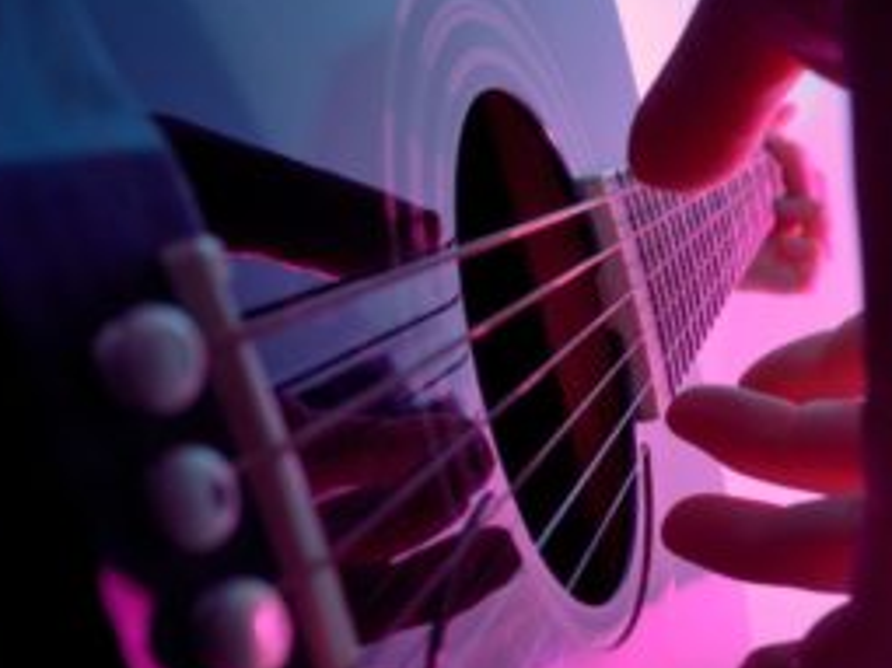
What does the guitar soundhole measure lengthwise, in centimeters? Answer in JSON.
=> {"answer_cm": 9.8}
